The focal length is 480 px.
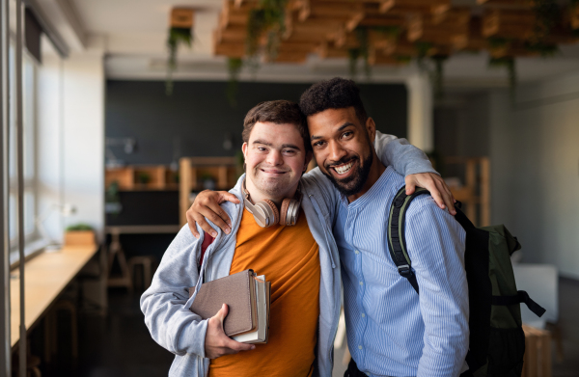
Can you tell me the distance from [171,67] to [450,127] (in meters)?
7.13

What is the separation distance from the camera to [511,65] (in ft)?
21.9

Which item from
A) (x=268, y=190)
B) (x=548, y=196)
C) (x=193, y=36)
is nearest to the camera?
(x=268, y=190)

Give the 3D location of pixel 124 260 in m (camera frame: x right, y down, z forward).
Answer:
(-2.73, 1.20, 7.96)

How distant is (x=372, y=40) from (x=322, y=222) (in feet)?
15.6

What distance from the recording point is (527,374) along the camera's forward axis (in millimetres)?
3189

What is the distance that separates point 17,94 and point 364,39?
3947 millimetres

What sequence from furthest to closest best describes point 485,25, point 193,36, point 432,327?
point 193,36
point 485,25
point 432,327

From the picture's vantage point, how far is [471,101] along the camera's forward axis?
1083 cm

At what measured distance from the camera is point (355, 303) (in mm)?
1611

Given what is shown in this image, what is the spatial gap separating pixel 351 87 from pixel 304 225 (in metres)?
0.49

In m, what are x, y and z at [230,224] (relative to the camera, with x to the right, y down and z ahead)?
(-0.19, 0.12, 1.56)

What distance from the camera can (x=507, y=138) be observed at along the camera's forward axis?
10047mm

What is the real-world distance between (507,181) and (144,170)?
7.37 metres

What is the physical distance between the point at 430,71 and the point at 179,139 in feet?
14.4

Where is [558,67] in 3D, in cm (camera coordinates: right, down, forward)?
(455, -204, 813)

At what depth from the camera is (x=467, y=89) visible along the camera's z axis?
9.86 m

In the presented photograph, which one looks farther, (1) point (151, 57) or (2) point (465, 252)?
(1) point (151, 57)

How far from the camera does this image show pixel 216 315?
140 cm

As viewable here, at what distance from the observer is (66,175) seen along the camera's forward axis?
675cm

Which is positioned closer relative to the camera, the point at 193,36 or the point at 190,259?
the point at 190,259

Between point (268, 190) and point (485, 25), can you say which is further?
point (485, 25)

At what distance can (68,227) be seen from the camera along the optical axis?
6.66 m
